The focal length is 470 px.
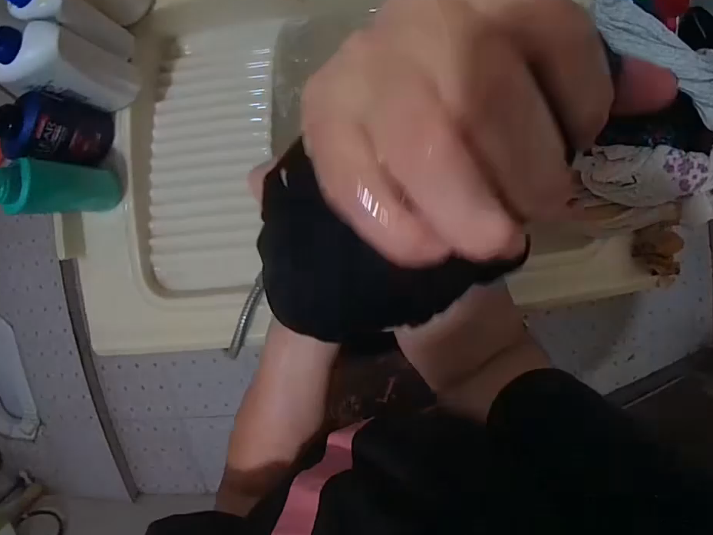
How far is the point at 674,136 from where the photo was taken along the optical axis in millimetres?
499

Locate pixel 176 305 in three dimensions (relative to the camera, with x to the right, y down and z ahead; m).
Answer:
(-0.237, 0.051, 0.582)

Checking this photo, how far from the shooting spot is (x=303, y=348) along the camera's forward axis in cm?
38.0

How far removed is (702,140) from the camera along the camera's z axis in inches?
20.94

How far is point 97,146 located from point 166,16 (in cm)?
20.5

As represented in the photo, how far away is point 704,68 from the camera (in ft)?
1.34

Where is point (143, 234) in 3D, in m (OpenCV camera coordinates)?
(-0.290, -0.037, 0.588)

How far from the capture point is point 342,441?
0.33 m

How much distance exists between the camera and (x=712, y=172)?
1.478 feet

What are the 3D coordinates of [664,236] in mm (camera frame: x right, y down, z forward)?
(384, -35, 502)

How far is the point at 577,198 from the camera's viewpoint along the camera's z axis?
0.51m

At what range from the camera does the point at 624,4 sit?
1.320ft

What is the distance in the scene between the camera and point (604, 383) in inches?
50.46
